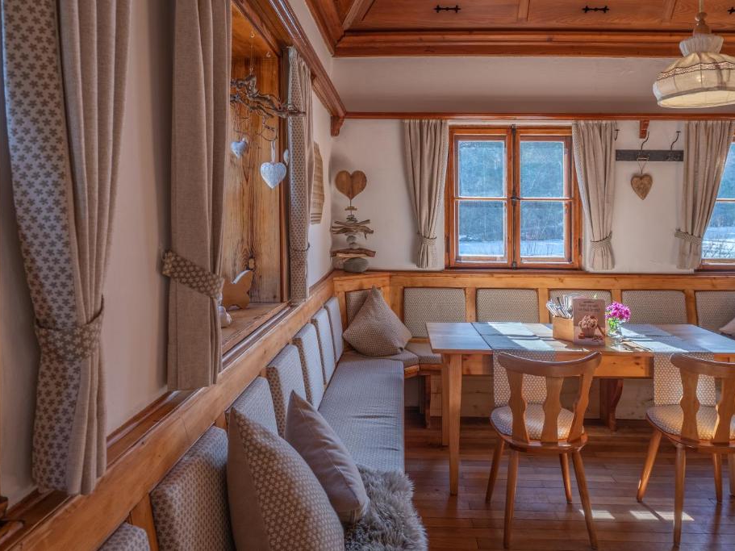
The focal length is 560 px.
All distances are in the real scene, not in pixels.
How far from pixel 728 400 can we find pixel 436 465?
164 cm

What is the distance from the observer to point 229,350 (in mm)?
1964

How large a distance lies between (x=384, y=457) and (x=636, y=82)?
405cm

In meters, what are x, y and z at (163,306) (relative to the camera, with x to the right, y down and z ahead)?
(-0.54, 0.08, 1.50)

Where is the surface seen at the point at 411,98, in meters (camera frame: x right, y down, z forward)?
(0.38, -1.54, 4.86)

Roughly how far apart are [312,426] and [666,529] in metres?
1.99

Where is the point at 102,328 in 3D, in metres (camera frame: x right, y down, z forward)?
(-0.50, 0.10, 1.07)

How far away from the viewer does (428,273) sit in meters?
4.81

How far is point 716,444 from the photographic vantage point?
8.32 feet

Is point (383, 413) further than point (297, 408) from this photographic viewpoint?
Yes

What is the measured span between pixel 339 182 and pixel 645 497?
10.5ft

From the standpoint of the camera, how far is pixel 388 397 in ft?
10.4

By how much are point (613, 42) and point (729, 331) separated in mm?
2503

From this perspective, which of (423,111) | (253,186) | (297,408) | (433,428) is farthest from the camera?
(423,111)

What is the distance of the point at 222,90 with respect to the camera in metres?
1.60

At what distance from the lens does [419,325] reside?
4684mm

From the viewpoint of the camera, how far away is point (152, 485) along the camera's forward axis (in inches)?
49.8

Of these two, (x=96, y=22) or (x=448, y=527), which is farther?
(x=448, y=527)

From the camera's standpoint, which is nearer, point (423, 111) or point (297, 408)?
point (297, 408)

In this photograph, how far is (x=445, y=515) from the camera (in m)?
2.83

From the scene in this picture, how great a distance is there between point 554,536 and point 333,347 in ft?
5.80

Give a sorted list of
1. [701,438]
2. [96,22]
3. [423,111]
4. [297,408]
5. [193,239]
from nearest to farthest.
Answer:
[96,22], [193,239], [297,408], [701,438], [423,111]

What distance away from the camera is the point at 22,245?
2.91ft
